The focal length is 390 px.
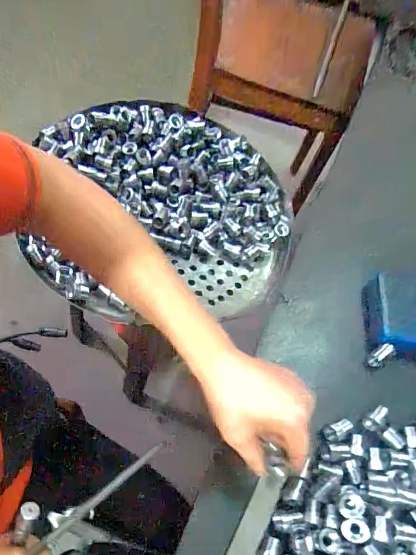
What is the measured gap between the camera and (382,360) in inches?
18.33

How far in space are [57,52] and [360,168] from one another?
0.416m

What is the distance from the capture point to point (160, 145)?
61.2 cm

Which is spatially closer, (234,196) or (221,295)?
(221,295)

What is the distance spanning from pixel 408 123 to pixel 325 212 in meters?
0.130

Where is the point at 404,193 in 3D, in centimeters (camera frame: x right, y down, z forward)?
(24.1, -9.5, 57.8)

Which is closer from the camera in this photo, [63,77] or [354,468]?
[354,468]

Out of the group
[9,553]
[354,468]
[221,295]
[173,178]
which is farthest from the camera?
[173,178]

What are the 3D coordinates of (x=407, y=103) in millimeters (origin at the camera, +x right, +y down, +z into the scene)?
(212, -181, 521)

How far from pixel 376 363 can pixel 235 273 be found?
212 millimetres

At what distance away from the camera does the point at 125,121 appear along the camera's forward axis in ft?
2.026

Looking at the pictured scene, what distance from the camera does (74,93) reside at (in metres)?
0.607

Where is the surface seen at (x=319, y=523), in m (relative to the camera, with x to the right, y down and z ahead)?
(0.100, 0.230, 0.341)

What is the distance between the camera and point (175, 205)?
1.940 feet

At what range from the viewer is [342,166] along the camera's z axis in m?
0.596

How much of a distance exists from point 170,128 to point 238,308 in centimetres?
28.9

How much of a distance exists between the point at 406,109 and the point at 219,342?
0.371 m

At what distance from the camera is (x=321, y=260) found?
1.875 ft

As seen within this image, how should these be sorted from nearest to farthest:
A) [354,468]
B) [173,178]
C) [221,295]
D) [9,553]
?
[9,553]
[354,468]
[221,295]
[173,178]

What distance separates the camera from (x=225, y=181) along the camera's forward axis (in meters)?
0.615

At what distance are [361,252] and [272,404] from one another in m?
0.320

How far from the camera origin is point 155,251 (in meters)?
0.334

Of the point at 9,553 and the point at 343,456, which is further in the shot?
the point at 343,456
